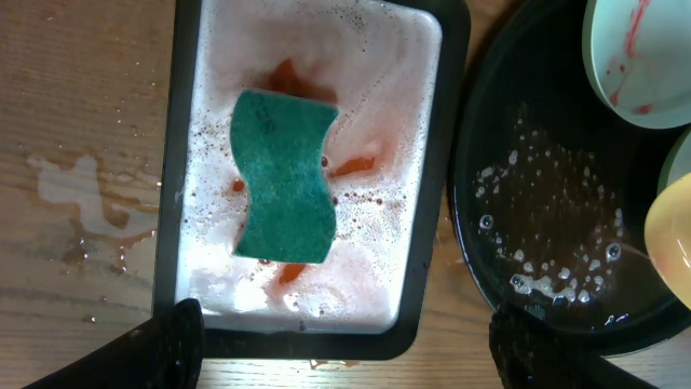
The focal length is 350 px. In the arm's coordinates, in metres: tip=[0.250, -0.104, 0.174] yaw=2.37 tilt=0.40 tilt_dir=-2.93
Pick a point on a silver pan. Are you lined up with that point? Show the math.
Silver pan: at (454, 108)
Where the gripper would land: (296, 214)
Gap right in the image ≈ 0.126 m
Gap up in the image ≈ 0.079 m
Image right, in the arm's axes = (cos(yaw), sin(yaw)) = (cos(2.37), sin(2.37)) = (-0.717, 0.697)
Image up, in the arm's axes = (-sin(yaw), cos(yaw)) = (-0.697, -0.717)
Move = gap right × image right + gap up × image up = 0.126 × (-0.717, 0.697) + 0.079 × (-0.697, -0.717) = (-0.145, 0.031) m
New position = tip + move = (0.250, -0.104) + (-0.145, 0.031) = (0.105, -0.073) m
Length of the move = √((-0.145)² + 0.031²) = 0.148 m
Lined up (within 0.02 m)? 0.148 ≥ 0.02, so no
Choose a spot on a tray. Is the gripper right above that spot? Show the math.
Tray: at (411, 259)
Where the gripper would land: (296, 214)
Gap right in the image ≈ 0.093 m
Gap up in the image ≈ -0.042 m
Image right, in the arm's axes = (cos(yaw), sin(yaw)) = (cos(2.37), sin(2.37)) = (-0.717, 0.697)
Image up, in the arm's axes = (-sin(yaw), cos(yaw)) = (-0.697, -0.717)
Move = gap right × image right + gap up × image up = 0.093 × (-0.717, 0.697) + (-0.042) × (-0.697, -0.717) = (-0.037, 0.095) m
New position = tip + move = (0.250, -0.104) + (-0.037, 0.095) = (0.213, -0.009) m
Length of the move = √((-0.037)² + 0.095²) = 0.102 m
Lined up (within 0.02 m)? 0.102 ≥ 0.02, so no
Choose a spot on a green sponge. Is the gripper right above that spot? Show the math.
Green sponge: at (283, 178)
Where the gripper would land: (296, 214)
Gap right in the image ≈ -0.010 m
Gap up in the image ≈ 0.026 m
Image right, in the arm's axes = (cos(yaw), sin(yaw)) = (cos(2.37), sin(2.37)) = (-0.717, 0.697)
Image up, in the arm's axes = (-sin(yaw), cos(yaw)) = (-0.697, -0.717)
Move = gap right × image right + gap up × image up = -0.010 × (-0.717, 0.697) + 0.026 × (-0.697, -0.717) = (-0.011, -0.026) m
New position = tip + move = (0.250, -0.104) + (-0.011, -0.026) = (0.239, -0.130) m
Length of the move = √((-0.011)² + (-0.026)²) = 0.028 m
Lined up (within 0.02 m)? 0.028 ≥ 0.02, so no
